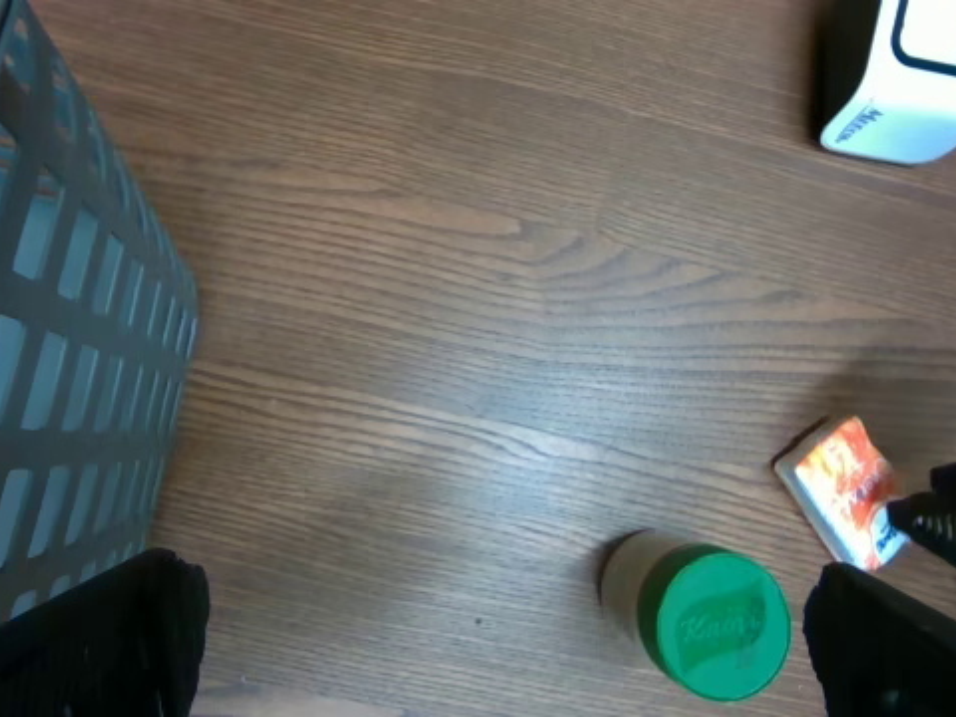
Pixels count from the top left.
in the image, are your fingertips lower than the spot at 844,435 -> Yes.
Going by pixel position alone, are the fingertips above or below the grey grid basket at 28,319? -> The fingertips appear below the grey grid basket at 28,319 in the picture.
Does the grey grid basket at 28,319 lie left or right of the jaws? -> The answer is left.
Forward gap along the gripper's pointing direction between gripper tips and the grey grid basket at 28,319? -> 0.072 m ahead.
